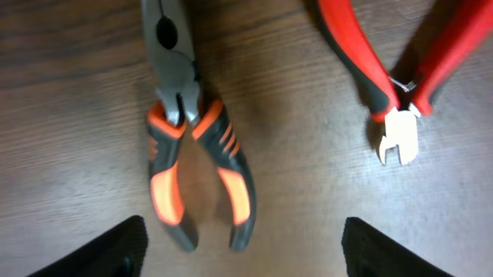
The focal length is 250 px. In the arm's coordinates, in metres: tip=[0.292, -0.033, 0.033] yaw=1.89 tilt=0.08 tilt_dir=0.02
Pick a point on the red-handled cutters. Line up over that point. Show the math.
Red-handled cutters: pixel (393, 91)
Spot straight below the gripper: (245, 180)
Offset right in the picture ≈ 0.059 m
Offset up in the picture ≈ 0.044 m
Picture right, in the arm's axes = (cos(yaw), sin(yaw)) = (cos(1.89), sin(1.89)) = (-0.314, 0.949)
Picture up, in the arm's axes = (-sin(yaw), cos(yaw)) = (-0.949, -0.314)
Move = offset right × picture right + offset up × picture up = 0.059 × (-0.314, 0.949) + 0.044 × (-0.949, -0.314) = (-0.060, 0.042) m
Target = tip + move = (0.292, -0.033) + (-0.060, 0.042) = (0.232, 0.009) m
Length of the move = √((-0.060)² + 0.042²) = 0.073 m
Lined up before the move (within 0.02 m)? 0.073 ≥ 0.02, so no
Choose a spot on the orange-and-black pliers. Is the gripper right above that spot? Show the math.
Orange-and-black pliers: pixel (226, 145)
Spot straight below the gripper: (245, 180)
Offset right in the picture ≈ -0.009 m
Offset up in the picture ≈ 0.019 m
Picture right, in the arm's axes = (cos(yaw), sin(yaw)) = (cos(1.89), sin(1.89)) = (-0.314, 0.949)
Picture up, in the arm's axes = (-sin(yaw), cos(yaw)) = (-0.949, -0.314)
Move = offset right × picture right + offset up × picture up = -0.009 × (-0.314, 0.949) + 0.019 × (-0.949, -0.314) = (-0.015, -0.015) m
Target = tip + move = (0.292, -0.033) + (-0.015, -0.015) = (0.277, -0.048) m
Length of the move = √((-0.015)² + (-0.015)²) = 0.021 m
Lined up (within 0.02 m)? 0.021 ≥ 0.02, so no
